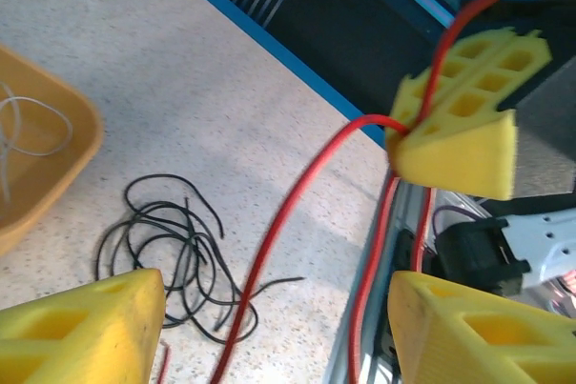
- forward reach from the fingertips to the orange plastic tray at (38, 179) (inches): 8.1
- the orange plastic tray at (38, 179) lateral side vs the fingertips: left
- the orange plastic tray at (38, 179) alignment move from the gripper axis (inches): left: 8.2, down: 3.7
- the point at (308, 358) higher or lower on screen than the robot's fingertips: lower
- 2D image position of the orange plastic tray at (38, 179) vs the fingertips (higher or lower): higher
